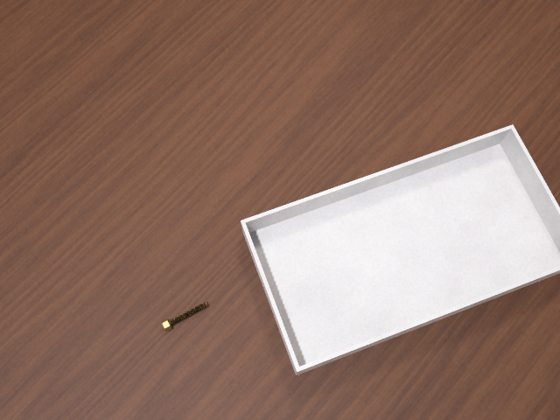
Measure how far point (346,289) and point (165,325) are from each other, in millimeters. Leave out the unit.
113
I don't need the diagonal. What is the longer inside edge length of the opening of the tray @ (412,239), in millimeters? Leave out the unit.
182
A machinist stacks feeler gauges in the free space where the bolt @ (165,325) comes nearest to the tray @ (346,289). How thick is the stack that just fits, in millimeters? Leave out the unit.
36
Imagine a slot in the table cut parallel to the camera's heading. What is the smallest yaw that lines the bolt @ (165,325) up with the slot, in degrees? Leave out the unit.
62
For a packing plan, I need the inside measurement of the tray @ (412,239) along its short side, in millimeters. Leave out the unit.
91
